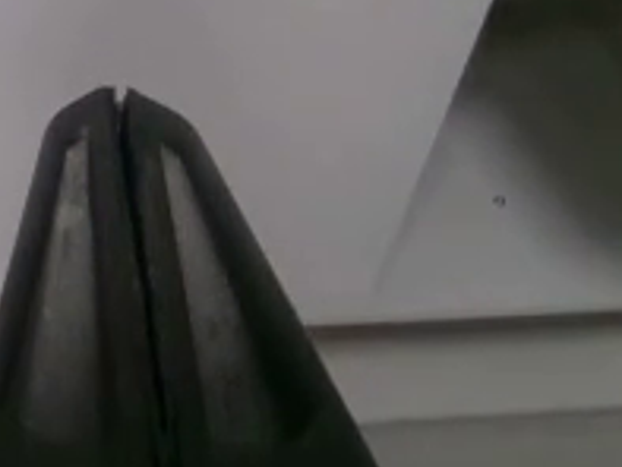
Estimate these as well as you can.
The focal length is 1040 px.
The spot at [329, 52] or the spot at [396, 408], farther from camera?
The spot at [396, 408].
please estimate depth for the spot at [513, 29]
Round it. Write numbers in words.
Sixty centimetres.
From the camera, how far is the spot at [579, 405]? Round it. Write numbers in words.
Sixty-two centimetres.
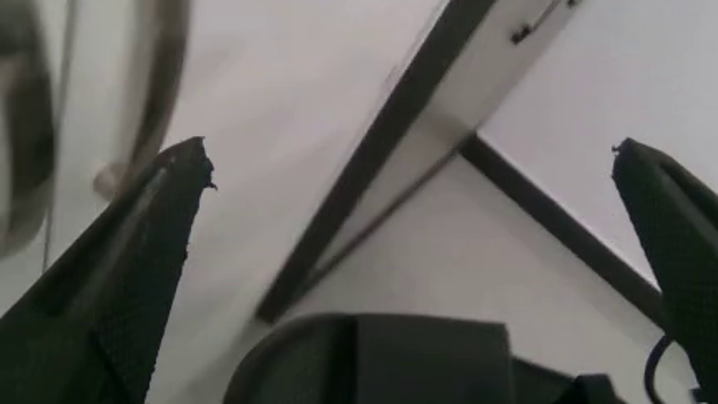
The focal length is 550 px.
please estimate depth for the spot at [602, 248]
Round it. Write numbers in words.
One hundred six centimetres.
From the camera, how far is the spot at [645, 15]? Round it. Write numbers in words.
Eighty-three centimetres.
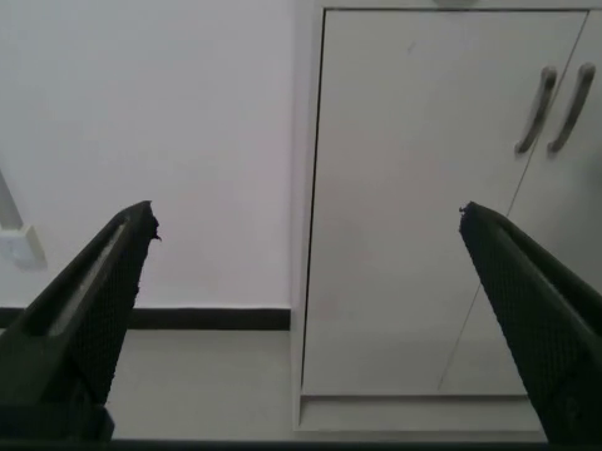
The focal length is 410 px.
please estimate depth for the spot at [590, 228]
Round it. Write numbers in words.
Forty-three centimetres.
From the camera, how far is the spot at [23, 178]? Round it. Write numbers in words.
Fifty-seven centimetres.
